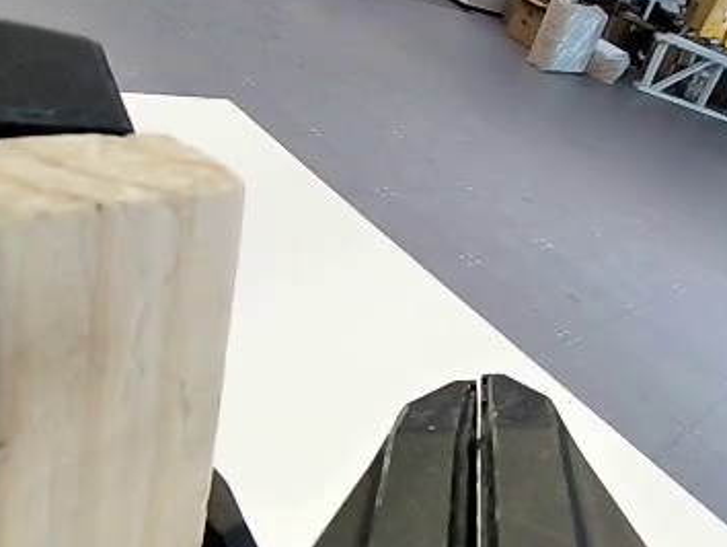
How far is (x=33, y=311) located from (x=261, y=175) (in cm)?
63.4

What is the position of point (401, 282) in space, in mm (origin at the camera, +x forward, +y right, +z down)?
(596, 36, 9)

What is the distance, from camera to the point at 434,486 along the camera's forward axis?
0.069 meters

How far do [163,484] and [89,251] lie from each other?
42 mm

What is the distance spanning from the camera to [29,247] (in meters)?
0.074

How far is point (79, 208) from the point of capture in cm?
7.8

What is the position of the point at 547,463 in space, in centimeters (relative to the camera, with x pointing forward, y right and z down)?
(6.8, 2.1, 2.2)

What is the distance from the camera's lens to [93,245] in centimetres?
8.0

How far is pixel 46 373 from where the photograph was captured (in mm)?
80

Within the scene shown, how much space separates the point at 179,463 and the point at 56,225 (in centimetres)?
4.5

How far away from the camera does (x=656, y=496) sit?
420 mm

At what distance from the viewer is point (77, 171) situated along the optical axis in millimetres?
85

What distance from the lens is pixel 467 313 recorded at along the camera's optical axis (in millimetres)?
577

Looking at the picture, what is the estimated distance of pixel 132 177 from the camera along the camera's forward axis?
0.284 ft

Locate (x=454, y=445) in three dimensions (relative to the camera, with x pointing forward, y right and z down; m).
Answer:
(0.077, 0.011, 0.022)

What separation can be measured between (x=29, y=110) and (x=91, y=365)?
0.038 metres
